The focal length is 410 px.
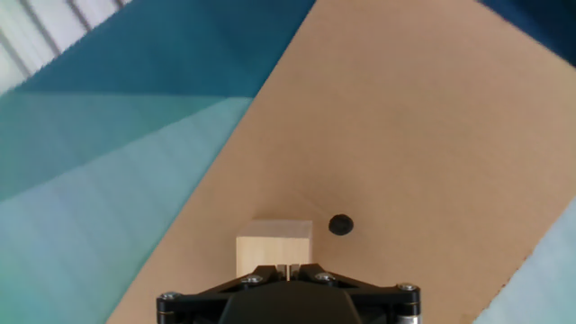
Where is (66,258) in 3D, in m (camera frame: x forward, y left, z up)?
(0.424, 0.234, -0.094)

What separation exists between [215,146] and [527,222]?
0.290m

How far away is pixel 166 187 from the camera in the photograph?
0.394 m

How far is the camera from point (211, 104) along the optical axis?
1.207 ft

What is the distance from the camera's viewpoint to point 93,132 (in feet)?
1.266

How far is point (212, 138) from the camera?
376 mm

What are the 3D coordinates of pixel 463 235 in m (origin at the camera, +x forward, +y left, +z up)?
(0.372, -0.156, -0.062)

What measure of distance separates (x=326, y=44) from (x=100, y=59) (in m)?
0.203

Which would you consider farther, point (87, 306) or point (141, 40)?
point (87, 306)

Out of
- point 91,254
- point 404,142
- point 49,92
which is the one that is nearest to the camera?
point 404,142

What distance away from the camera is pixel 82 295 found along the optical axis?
43.4 centimetres

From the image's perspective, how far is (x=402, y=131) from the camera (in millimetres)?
353

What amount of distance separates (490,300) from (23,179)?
469 millimetres

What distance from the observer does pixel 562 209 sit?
1.176 ft

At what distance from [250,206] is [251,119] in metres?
0.083

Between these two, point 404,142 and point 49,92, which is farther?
point 49,92

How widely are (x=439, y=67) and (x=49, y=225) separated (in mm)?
403

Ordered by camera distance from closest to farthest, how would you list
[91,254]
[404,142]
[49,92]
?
1. [404,142]
2. [49,92]
3. [91,254]

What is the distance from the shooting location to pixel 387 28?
333 mm

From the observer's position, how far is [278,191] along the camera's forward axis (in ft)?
1.241

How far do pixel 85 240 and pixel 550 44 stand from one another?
461 mm

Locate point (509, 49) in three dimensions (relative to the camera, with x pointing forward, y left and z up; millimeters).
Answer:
(328, -176, 95)

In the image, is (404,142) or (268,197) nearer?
(404,142)
